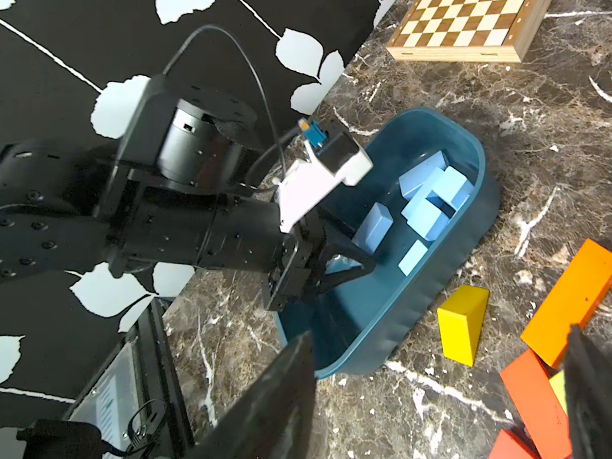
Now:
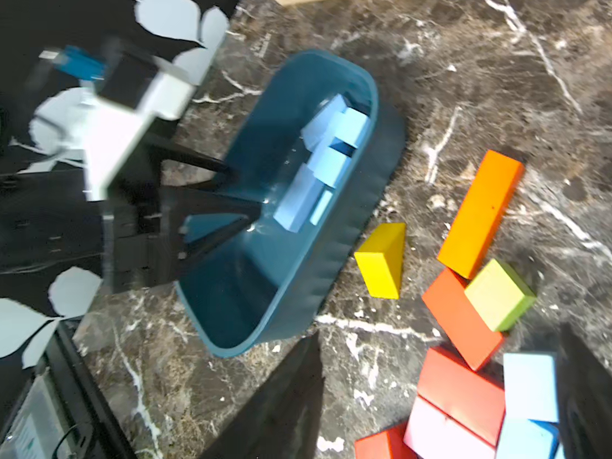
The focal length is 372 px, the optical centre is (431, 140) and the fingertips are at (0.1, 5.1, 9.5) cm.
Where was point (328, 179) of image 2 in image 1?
[421, 230]
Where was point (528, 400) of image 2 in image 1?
out of view
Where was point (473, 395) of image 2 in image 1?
out of view
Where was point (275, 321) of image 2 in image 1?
[354, 358]
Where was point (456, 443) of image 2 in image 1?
out of view
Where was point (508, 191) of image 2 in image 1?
[605, 286]
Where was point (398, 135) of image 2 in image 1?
[493, 203]
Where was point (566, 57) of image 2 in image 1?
out of view
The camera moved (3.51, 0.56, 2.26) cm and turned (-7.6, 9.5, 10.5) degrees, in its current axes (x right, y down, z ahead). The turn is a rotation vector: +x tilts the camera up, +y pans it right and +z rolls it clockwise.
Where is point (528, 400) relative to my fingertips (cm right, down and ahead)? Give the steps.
In image 1: out of view, so can't triangulate
Depth by eye ≈ 21.0 cm
Right of the camera ≈ 5.4 cm
Down from the camera ≈ 13.7 cm
Offset = (right, down, depth) − fingertips = (5.4, 13.7, 21.0) − (0.1, 5.1, 9.5) = (5.3, 8.6, 11.5) cm
Would the fingertips close on that exact spot? no
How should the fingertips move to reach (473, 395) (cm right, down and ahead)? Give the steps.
In image 1: out of view, so can't triangulate
Depth by eye ≈ 23.7 cm
Right of the camera ≈ 2.7 cm
Down from the camera ≈ 15.2 cm
Offset = (right, down, depth) − fingertips = (2.7, 15.2, 23.7) − (0.1, 5.1, 9.5) = (2.6, 10.1, 14.2) cm
Would the fingertips close on that exact spot? no
